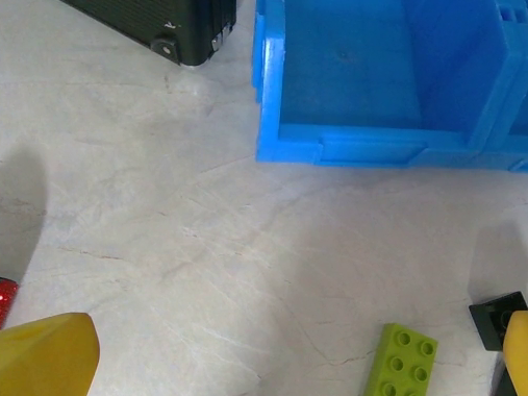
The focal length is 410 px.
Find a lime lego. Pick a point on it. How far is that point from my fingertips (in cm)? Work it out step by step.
Where the fingertips would meet: at (300, 335), depth ≈ 9.3 cm
Lime lego: at (397, 376), depth ≈ 25.1 cm
Forward = object depth - fingertip depth = 25.1 - 9.3 = 15.8 cm
Right of the fingertips ≈ 6.1 cm
Down from the fingertips ≈ 8.6 cm
Straight-line distance = √(forward² + right² + down²) = √(15.8² + 6.1² + 8.6²) = 19.0 cm
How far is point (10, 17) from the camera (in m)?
0.319
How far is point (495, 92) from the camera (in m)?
0.249
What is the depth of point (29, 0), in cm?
32.7
